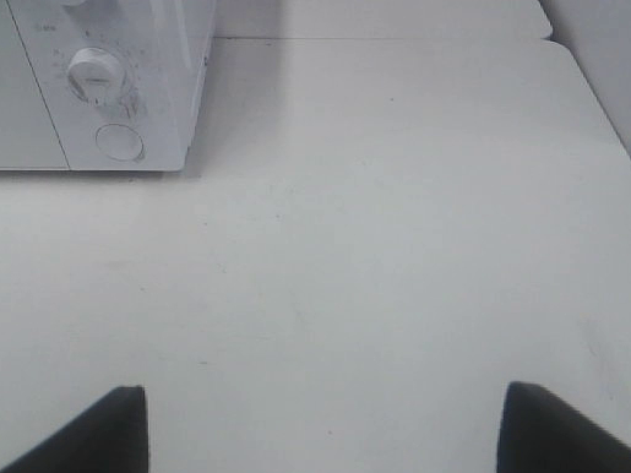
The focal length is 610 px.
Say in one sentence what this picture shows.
A mostly bare white surface is seen from above, with part of a pale, boxy appliance with a round dial at the upper left and dark gripper tips at the bottom corners.

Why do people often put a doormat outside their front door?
It lets people wipe dirt and water off their shoes before going inside.

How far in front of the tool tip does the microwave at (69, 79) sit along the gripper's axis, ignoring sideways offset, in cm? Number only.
34.7

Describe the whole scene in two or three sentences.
The view is mostly an empty, pale surface with a few tiny specks on it. At the upper left is part of a whitish, box-shaped appliance with a round knob and a flat round button on its front. Two dark gripper fingers poke in at the bottom left and bottom right corners.

